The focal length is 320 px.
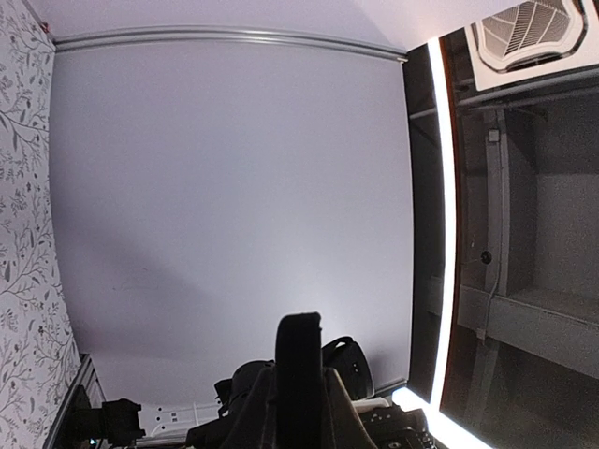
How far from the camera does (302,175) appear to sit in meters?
0.768

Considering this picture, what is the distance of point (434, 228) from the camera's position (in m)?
2.681

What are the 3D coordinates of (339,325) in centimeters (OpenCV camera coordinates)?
(11.7, 28.7, 83.8)

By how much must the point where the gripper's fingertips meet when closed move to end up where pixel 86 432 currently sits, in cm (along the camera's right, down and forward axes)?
(-38.1, 33.3, 30.8)

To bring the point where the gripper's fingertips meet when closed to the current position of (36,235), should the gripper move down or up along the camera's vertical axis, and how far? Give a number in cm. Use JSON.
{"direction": "up", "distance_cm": 2.5}

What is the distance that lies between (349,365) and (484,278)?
2563 mm

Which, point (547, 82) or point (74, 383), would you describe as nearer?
point (74, 383)

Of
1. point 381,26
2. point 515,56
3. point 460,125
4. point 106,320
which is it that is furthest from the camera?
point 460,125

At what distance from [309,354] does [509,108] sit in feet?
8.193

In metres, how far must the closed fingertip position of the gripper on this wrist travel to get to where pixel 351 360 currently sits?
0.172

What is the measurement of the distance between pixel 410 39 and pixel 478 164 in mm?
2154

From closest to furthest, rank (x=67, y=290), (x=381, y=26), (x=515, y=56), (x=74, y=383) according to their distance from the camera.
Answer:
1. (x=74, y=383)
2. (x=67, y=290)
3. (x=381, y=26)
4. (x=515, y=56)

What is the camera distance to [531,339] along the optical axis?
172.5 centimetres

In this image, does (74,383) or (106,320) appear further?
(106,320)

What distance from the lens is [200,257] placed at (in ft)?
2.280

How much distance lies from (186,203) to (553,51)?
6.247 ft

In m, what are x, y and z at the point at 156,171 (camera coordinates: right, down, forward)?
(-0.304, -0.106, 0.645)

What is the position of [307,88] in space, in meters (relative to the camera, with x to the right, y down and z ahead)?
(0.027, -0.331, 0.756)

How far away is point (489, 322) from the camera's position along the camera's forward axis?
2.098m

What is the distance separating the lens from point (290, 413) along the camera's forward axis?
2.64 inches

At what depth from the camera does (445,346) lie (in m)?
2.122

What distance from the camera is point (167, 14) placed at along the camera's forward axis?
54.7 centimetres

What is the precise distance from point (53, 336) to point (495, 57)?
2363 millimetres

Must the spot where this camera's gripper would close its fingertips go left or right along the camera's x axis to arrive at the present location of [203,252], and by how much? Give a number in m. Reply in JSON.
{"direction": "left", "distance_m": 0.210}

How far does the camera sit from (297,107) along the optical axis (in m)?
0.750

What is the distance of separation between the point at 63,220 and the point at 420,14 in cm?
92.7
